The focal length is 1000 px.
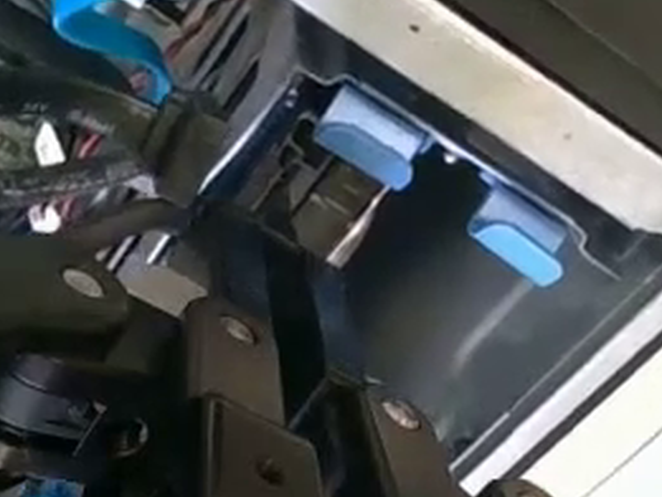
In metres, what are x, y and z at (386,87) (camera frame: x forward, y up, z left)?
(0.161, 0.025, -0.008)

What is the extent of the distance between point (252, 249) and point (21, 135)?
18.6 cm

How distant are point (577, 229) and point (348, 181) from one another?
3.9cm

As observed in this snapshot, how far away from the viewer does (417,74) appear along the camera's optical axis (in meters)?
0.144

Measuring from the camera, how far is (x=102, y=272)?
0.109 m

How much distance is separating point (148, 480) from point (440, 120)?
8.9 centimetres

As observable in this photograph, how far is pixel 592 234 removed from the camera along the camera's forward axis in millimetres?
174

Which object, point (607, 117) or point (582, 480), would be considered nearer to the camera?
point (607, 117)

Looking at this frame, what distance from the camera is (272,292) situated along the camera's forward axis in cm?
14.6

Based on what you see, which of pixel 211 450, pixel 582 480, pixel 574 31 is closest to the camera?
pixel 211 450

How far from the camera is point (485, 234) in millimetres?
167

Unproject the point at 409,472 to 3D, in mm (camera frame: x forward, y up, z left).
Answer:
(108, -24, -8)

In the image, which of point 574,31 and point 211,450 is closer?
point 211,450

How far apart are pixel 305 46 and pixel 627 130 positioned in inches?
1.97

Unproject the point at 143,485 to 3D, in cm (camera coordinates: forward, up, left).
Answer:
(9.6, -2.3, 1.8)

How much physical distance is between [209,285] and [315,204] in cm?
4.5

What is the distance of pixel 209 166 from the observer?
0.141m

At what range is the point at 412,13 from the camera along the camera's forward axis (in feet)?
0.461

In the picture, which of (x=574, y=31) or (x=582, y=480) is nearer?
(x=574, y=31)

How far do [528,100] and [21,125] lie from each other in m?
0.200

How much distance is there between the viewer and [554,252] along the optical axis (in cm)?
16.8

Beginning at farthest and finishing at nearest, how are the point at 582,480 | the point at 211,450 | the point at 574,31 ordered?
the point at 582,480, the point at 574,31, the point at 211,450

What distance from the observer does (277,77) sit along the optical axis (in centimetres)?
16.4
